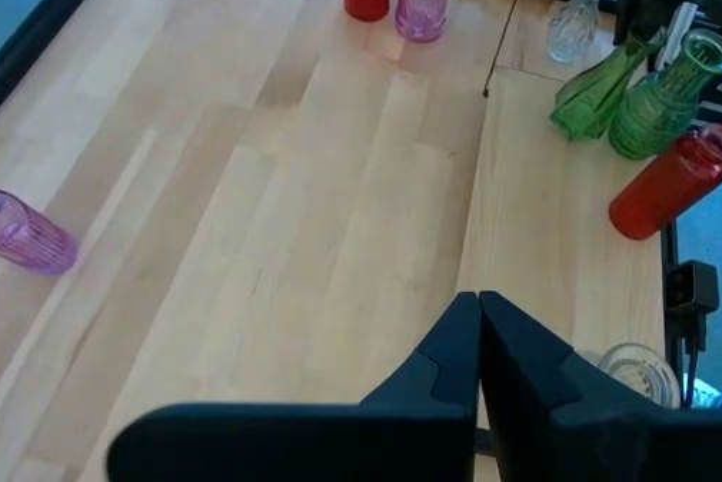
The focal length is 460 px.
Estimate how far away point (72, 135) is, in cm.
47.6
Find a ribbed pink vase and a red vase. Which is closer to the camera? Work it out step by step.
Ribbed pink vase: pixel (419, 9), depth ≈ 56.6 cm
Red vase: pixel (692, 166), depth ≈ 37.1 cm
Compare the depths: 37.1 < 56.6
Closer to the camera: red vase
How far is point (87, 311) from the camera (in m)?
0.407
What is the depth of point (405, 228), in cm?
48.4
